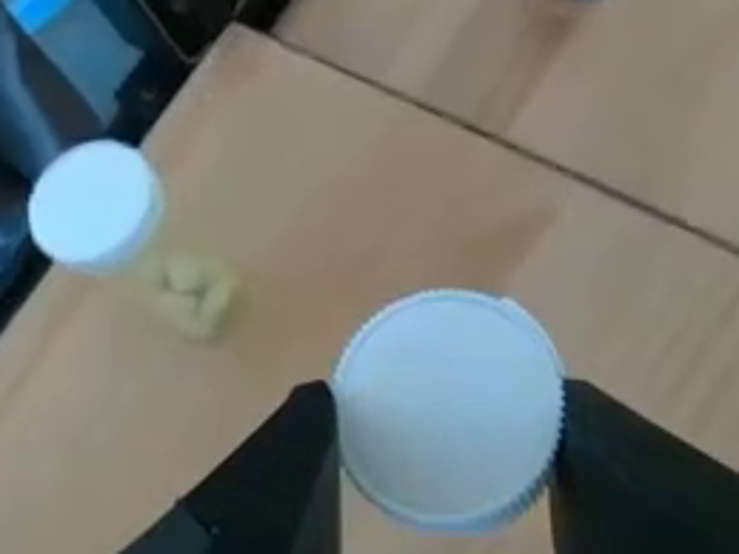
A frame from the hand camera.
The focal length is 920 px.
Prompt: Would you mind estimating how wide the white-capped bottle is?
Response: Around 23mm.

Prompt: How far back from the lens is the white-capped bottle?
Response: Around 95mm.

